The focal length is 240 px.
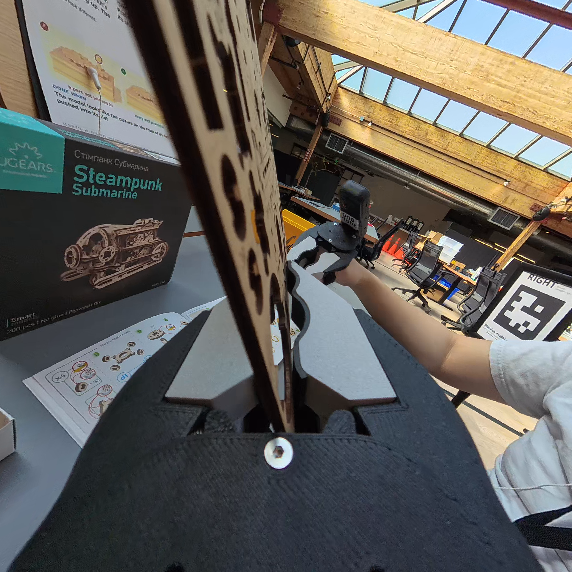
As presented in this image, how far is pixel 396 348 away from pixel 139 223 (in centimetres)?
27.7

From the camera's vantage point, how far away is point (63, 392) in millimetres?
186

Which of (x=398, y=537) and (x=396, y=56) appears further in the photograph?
(x=396, y=56)

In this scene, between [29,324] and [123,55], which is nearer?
[29,324]

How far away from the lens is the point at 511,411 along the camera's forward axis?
7.025 ft

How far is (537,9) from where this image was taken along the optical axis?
9.354ft

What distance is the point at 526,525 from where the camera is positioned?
250mm

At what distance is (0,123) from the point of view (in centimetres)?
13.6

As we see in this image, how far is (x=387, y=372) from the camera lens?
0.233 feet

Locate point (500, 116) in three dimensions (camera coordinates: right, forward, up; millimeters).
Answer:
(2941, 3283, 2321)

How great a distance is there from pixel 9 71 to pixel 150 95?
17.1 centimetres

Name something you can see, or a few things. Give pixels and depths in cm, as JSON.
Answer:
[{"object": "large laser-cut plywood sheet", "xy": [223, 161], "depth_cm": 4.1}]

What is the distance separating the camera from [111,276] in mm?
262

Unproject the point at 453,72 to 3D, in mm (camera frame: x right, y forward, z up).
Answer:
(2259, 3235, 2882)

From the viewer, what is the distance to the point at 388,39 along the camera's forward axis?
333.9 cm

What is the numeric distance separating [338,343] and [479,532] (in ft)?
0.158

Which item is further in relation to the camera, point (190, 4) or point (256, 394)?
point (256, 394)

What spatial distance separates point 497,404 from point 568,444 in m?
2.611
